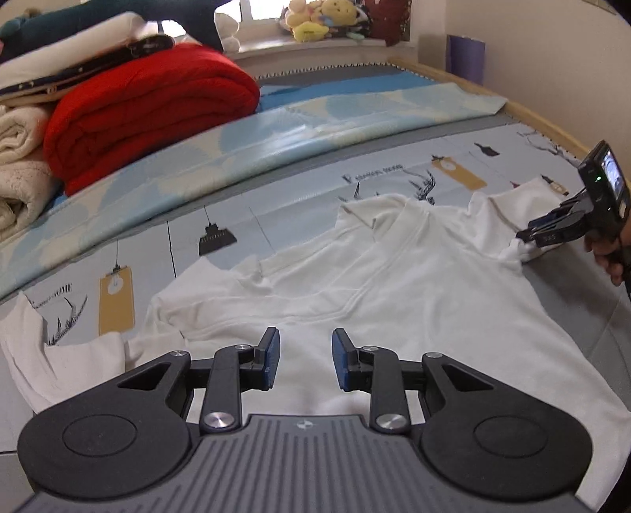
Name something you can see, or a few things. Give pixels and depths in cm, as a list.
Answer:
- light blue mat [300,130]: 60.2 cm
- white T-shirt [394,283]: 32.4 cm
- folded red blanket [150,107]: 51.7 cm
- patterned grey mat [276,220]: 41.5 cm

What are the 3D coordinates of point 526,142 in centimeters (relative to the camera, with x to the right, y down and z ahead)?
(59.3, -33.2, 58.5)

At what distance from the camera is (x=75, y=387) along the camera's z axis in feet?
0.81

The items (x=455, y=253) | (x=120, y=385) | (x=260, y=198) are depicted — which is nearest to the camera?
(x=120, y=385)

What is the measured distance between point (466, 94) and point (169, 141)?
96.3cm

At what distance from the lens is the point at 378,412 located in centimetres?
6.3

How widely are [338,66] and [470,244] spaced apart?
1.13m

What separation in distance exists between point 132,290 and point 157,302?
0.200 ft

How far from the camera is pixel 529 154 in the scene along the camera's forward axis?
21.27 inches

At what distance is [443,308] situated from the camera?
29.5 cm

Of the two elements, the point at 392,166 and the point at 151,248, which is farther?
the point at 392,166

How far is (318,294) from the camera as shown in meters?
0.32

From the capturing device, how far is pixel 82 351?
280mm

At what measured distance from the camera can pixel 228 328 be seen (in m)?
0.29

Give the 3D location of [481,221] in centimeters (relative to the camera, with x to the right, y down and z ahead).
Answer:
(26.2, -6.6, 38.5)

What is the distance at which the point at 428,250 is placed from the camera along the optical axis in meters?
0.35

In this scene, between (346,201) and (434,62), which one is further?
(434,62)

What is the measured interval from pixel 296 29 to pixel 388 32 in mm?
451
